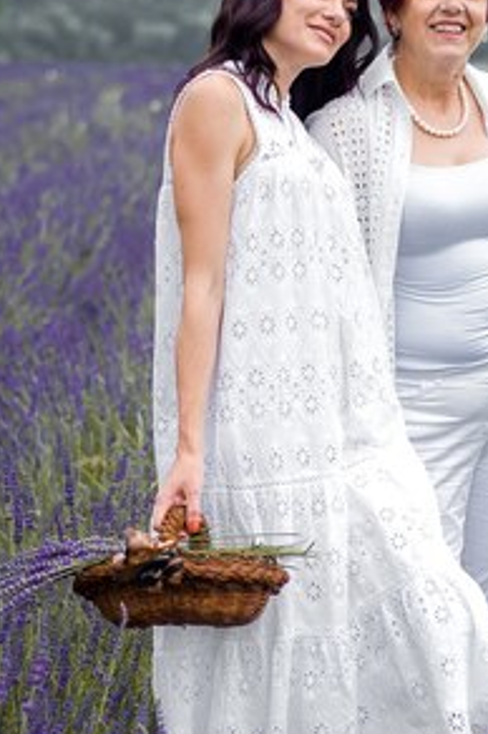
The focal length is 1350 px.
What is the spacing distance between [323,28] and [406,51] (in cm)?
30

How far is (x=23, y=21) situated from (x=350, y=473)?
145ft

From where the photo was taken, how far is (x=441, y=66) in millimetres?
2169

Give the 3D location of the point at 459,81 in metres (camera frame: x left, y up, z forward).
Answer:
(-0.37, 0.49, 2.30)

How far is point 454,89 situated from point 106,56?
34256 mm

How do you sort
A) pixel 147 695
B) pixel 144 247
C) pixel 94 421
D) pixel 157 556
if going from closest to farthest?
pixel 157 556 → pixel 147 695 → pixel 94 421 → pixel 144 247

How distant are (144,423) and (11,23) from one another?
137 feet

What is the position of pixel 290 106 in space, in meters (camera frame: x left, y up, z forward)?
(-0.08, 0.42, 2.19)

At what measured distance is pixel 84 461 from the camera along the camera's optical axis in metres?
3.02

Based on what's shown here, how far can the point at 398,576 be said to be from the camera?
190cm

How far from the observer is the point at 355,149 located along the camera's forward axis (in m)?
2.14

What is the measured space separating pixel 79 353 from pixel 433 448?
1903 millimetres

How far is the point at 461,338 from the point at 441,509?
11.2 inches

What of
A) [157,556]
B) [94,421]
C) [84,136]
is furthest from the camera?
[84,136]

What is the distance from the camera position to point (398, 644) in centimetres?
191

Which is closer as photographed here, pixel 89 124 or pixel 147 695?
pixel 147 695

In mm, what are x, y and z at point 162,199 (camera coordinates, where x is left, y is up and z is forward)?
(120, 247, 2002)

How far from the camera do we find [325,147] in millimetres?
2168

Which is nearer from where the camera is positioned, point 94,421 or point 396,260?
point 396,260

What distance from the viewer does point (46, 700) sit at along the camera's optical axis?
1896mm

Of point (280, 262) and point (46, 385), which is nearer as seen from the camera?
point (280, 262)

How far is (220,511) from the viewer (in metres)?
1.92

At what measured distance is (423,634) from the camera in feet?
6.14
